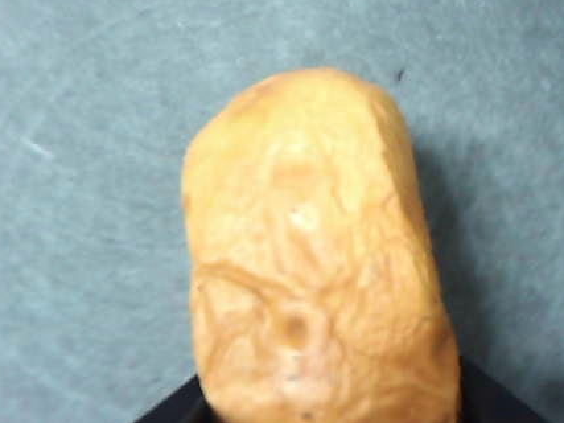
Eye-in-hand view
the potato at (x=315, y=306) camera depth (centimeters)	9.3
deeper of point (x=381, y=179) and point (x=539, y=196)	point (x=539, y=196)
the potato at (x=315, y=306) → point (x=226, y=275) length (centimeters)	1.6
